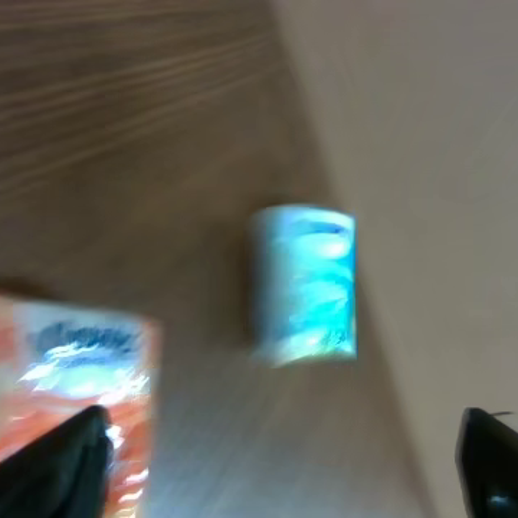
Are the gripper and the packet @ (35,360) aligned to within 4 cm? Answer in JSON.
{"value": false}
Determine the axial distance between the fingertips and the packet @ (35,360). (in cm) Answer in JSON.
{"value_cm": 2.7}
